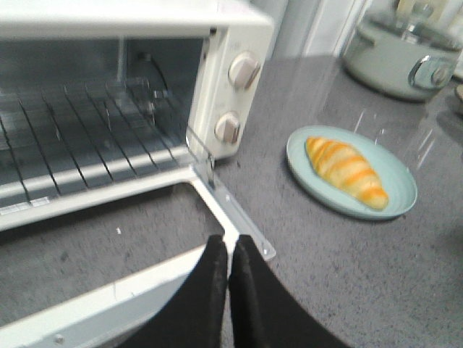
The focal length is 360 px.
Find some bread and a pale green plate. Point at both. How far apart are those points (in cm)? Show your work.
Bread: at (336, 161), depth ≈ 52.4 cm
Pale green plate: at (399, 184), depth ≈ 56.3 cm
Offset in the image plane ≈ 11.5 cm
Depth offset = 56.3 - 52.4 = 3.9 cm
Straight-line distance = sqrt(offset in the image plane^2 + depth offset^2) = sqrt(11.5^2 + 3.9^2) = 12.1 cm
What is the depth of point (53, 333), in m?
0.255
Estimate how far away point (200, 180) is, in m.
0.414
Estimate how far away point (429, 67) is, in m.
0.754
